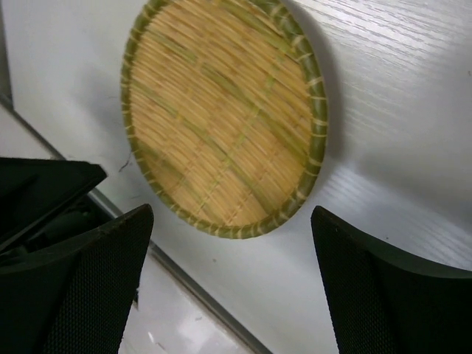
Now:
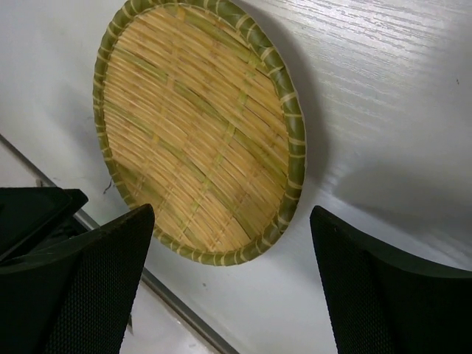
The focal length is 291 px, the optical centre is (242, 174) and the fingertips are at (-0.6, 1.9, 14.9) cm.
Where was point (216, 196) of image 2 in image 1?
[236, 173]
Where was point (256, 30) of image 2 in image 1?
[289, 18]
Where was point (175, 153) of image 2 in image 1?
[198, 133]
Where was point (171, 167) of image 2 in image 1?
[193, 145]
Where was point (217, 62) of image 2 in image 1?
[247, 47]
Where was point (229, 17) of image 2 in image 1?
[264, 5]
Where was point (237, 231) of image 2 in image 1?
[255, 207]
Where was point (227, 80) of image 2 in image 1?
[256, 64]
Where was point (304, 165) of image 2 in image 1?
[325, 144]
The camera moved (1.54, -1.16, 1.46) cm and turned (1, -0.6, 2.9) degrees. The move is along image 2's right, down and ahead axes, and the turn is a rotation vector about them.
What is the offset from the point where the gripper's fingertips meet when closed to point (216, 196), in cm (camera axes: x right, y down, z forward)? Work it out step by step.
In image 1: (236, 173)
Lens distortion: small
With the camera's turn undone = (236, 173) rotated by (-1, 0.6, -2.9) degrees = (239, 178)
Shift in x = 239 − 216 = 23 px
Pixels from centre = 239 − 242 = -3 px
Depth = (focal length × move right − pixels from centre × move ahead) ÷ shift = (291 × 1.54 − (-3) × 1.46) ÷ 23 = (448.14 − (-4.38)) ÷ 23 = 452.52 ÷ 23 = 19.7 cm
Right of the camera = (x − centre x) × depth ÷ focal length = (216 − 242) × 19.7 ÷ 291 = -1.8 cm
Down from the camera = (y − centre y) × depth ÷ focal length = (196 − 174) × 19.7 ÷ 291 = 1.5 cm
From the fingertips = (right, down, depth) − fingertips = (-1.8, 1.5, 19.7) − (-0.6, 1.9, 14.9) = (-1.2, -0.4, 4.8) cm
Between the fingers? no
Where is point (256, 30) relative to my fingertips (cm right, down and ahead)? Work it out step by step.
In image 1: (289, 18)
Lens distortion: small
With the camera's turn undone = (289, 18) rotated by (-1, 0.6, -2.9) degrees = (284, 22)
Shift in x = 284 − 256 = 28 px
Pixels from centre = 284 − 242 = 42 px
Depth = (focal length × move right − pixels from centre × move ahead) ÷ shift = (291 × 1.54 − 42 × 1.46) ÷ 28 = (448.14 − 61.32) ÷ 28 = 386.82 ÷ 28 = 13.8 cm
Right of the camera = (x − centre x) × depth ÷ focal length = (256 − 242) × 13.8 ÷ 291 = 0.7 cm
Down from the camera = (y − centre y) × depth ÷ focal length = (30 − 174) × 13.8 ÷ 291 = -6.8 cm
From the fingertips = (right, down, depth) − fingertips = (0.7, -6.8, 13.8) − (-0.6, 1.9, 14.9) = (1.3, -8.7, -1.1) cm
Between the fingers? no
